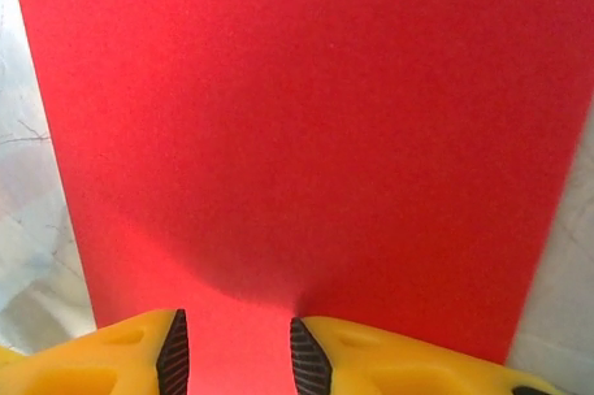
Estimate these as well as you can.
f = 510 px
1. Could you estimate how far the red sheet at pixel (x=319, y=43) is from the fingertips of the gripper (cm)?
about 6 cm
